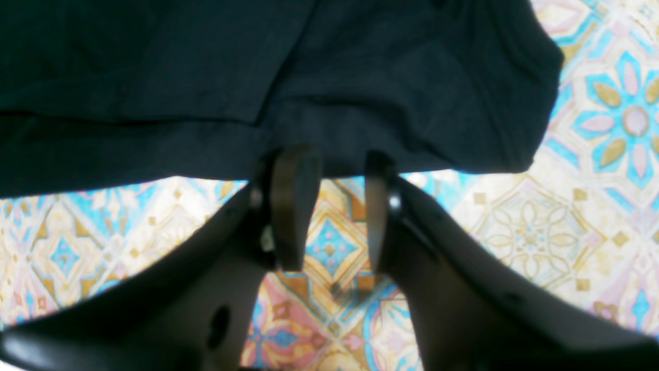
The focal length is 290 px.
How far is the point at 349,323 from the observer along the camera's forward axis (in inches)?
7.96

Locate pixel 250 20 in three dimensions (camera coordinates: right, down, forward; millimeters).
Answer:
(-56, -117, 205)

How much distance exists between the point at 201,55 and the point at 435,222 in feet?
0.684

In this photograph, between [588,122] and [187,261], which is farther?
[588,122]

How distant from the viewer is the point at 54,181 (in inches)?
10.04

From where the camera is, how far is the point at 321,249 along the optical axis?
0.671ft

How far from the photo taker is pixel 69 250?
0.260 meters

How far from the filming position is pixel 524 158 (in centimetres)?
16.7

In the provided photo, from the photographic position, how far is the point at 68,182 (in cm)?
25.2

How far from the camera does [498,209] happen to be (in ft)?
0.580

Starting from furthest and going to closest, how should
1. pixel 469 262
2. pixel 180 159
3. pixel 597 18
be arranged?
pixel 180 159 → pixel 597 18 → pixel 469 262

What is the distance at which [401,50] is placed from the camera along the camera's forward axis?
18.0 cm

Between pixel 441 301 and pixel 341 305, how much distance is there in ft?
0.475

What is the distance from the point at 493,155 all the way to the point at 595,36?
88 mm

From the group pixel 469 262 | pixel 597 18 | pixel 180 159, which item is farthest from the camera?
pixel 180 159

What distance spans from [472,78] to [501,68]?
0.057 ft

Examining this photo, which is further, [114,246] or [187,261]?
[114,246]

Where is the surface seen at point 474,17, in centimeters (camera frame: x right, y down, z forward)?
(8.7, -10.1, 17.3)

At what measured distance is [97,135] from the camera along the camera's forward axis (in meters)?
0.240

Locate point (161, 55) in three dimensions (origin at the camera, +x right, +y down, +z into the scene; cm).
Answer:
(-12.7, -9.8, 21.9)

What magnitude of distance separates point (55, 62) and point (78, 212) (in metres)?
0.135

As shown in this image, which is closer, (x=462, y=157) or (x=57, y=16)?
(x=462, y=157)

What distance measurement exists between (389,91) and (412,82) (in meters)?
0.015
